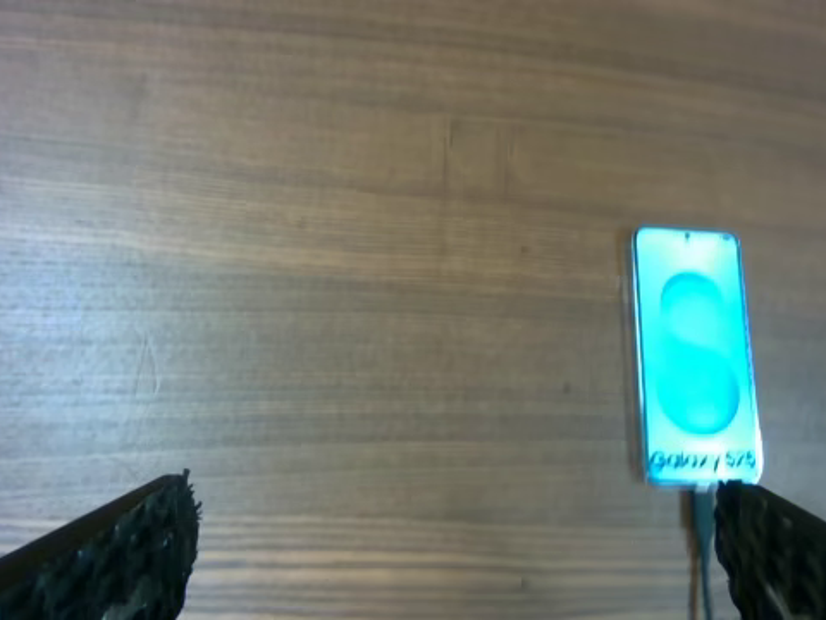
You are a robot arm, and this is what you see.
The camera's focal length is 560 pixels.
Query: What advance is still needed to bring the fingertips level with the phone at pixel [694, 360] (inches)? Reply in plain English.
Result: Measured along the approach axis, the fingertips are short of the phone at pixel [694, 360] by 8.0 inches.
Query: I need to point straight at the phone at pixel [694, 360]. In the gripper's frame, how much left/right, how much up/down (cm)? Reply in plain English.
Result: The in-plane displacement from the gripper axis to the phone at pixel [694, 360] amounts to 13.0 centimeters to the right and 9.3 centimeters down.
